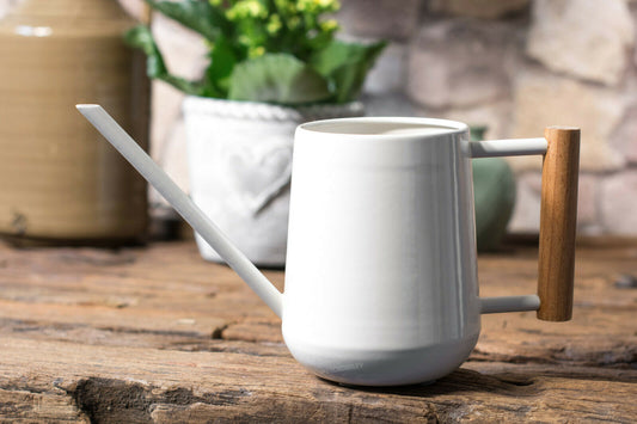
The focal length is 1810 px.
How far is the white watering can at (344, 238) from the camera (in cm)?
89.8
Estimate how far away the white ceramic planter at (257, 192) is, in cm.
120.1
